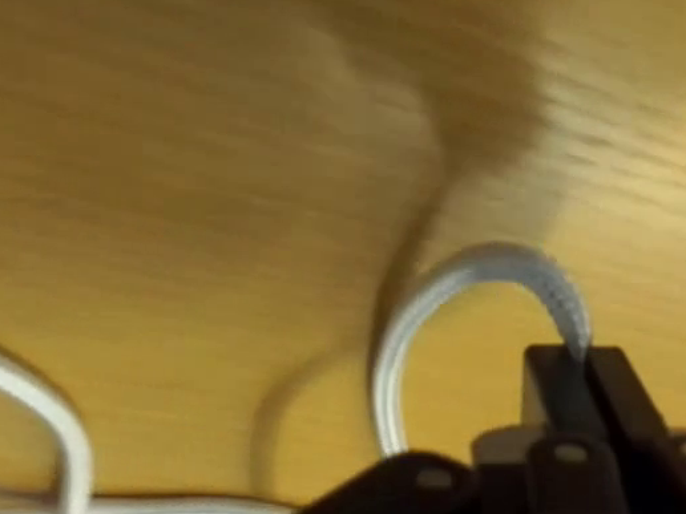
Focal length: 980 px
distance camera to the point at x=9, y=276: 7in
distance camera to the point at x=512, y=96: 7in
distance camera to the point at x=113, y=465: 9in
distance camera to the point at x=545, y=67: 6in
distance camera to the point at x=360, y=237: 7in
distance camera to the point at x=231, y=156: 7in
